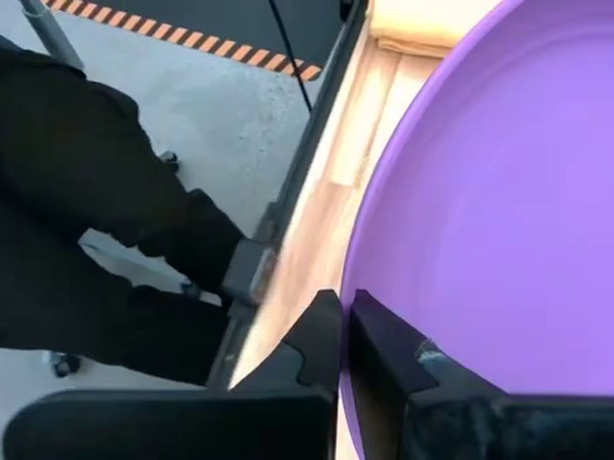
viewer distance to the spot at pixel (14, 208): 60.7 cm
larger camera distance the spot at pixel (105, 28) or the spot at pixel (535, 173): the spot at pixel (105, 28)
shallower of the spot at pixel (386, 53) and the spot at pixel (189, 137): the spot at pixel (386, 53)
the spot at pixel (335, 179) or the spot at pixel (476, 404) in front: the spot at pixel (476, 404)
d(the spot at pixel (476, 404), the spot at pixel (14, 208)): 72.7 cm
line length the spot at pixel (535, 173) to the spot at pixel (189, 137): 126.6 cm
